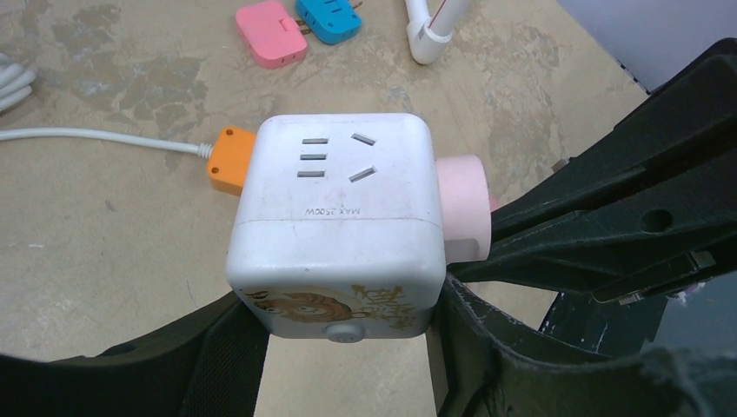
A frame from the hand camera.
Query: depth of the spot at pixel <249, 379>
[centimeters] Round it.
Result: Somewhere near 11 centimeters.
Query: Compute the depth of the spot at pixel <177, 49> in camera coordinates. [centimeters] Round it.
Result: 35 centimeters from the camera.
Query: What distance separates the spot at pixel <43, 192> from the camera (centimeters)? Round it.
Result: Close to 28 centimeters.
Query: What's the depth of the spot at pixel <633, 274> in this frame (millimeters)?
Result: 162 millimeters, roughly.
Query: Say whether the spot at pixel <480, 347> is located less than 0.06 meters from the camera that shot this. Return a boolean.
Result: false
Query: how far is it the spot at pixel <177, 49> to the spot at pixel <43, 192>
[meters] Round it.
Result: 0.17 meters or so.
